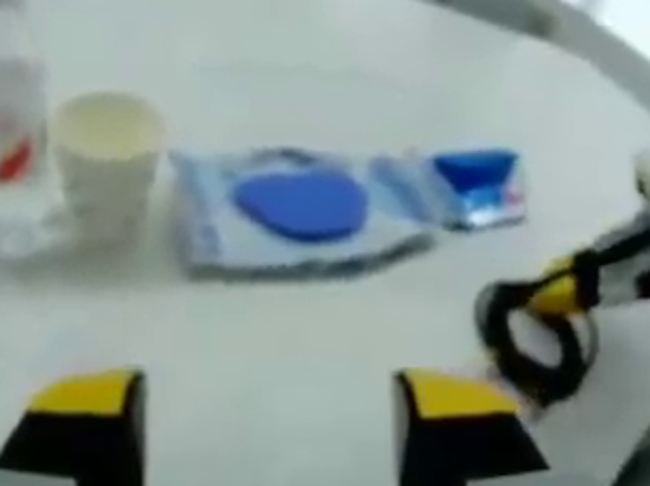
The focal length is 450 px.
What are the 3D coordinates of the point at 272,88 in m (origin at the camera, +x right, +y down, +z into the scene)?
(-0.057, -0.174, 0.484)

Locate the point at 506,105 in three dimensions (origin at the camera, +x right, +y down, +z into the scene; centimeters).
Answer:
(33.1, -23.5, 73.6)

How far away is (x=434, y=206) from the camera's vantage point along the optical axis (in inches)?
15.54

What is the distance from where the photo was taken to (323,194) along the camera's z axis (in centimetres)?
35.9

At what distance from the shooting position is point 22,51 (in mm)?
157

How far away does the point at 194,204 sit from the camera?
293mm

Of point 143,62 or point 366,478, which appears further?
point 143,62

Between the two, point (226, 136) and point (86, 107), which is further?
point (226, 136)

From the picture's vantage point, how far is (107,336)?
223mm

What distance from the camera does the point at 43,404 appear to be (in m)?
0.082

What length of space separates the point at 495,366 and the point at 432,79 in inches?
20.67

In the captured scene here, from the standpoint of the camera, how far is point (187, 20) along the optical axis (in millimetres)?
561

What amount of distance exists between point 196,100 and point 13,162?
26.0 cm

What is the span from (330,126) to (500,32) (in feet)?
3.936

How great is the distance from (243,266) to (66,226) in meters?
0.120

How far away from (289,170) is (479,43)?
3.023 ft

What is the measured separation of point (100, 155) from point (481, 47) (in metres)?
1.062

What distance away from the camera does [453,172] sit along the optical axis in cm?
41.4

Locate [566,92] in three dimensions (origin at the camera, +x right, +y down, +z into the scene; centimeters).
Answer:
(65.9, -37.6, 104.0)

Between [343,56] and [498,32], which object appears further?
[498,32]

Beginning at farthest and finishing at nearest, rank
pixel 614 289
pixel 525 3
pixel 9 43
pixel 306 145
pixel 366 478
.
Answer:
pixel 525 3 → pixel 306 145 → pixel 614 289 → pixel 366 478 → pixel 9 43

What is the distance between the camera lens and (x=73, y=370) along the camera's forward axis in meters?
0.201

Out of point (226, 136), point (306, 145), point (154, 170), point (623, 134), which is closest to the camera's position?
point (154, 170)
